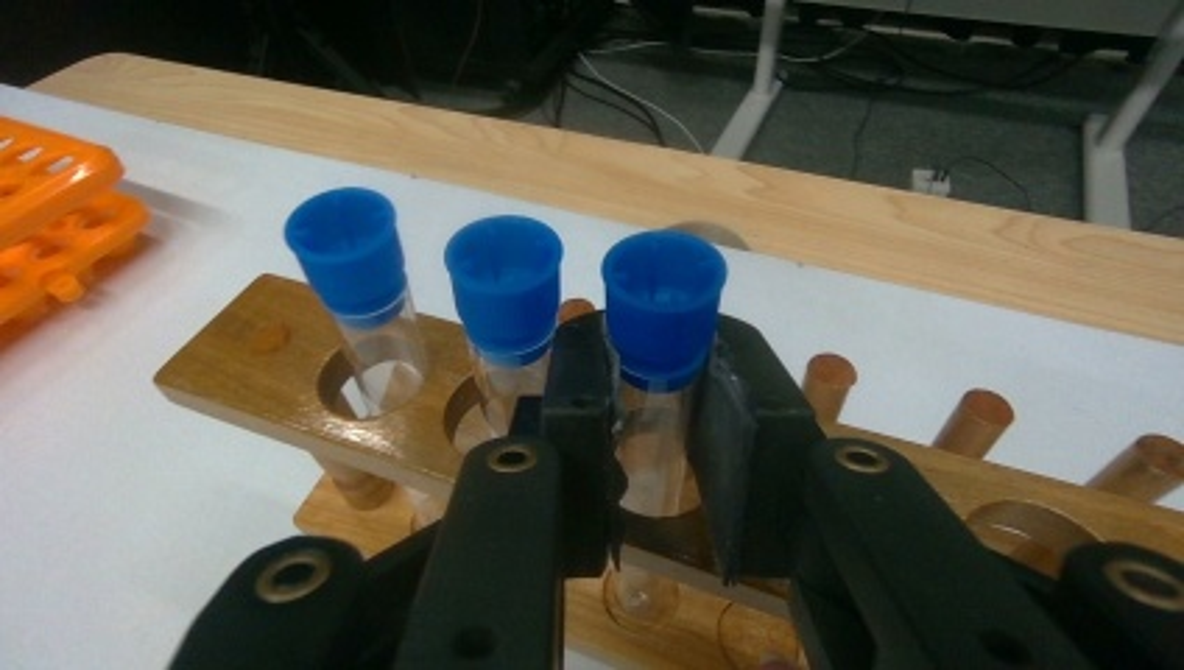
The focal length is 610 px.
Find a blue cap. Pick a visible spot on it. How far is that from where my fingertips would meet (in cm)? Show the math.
Where the fingertips would meet: at (638, 369), depth ≈ 11.2 cm
Blue cap: at (663, 272), depth ≈ 7.6 cm
Ahead = object depth − fingertip depth = 7.6 − 11.2 = -3.6 cm
Right of the fingertips ≈ 0.0 cm
Down from the fingertips ≈ -1.4 cm
Distance = √(ahead² + right² + down²) = √((-3.6)² + 0.0² + (-1.4)²) = 3.9 cm
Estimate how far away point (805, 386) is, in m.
0.131
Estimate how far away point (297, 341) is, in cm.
13.0
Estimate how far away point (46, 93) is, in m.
0.463
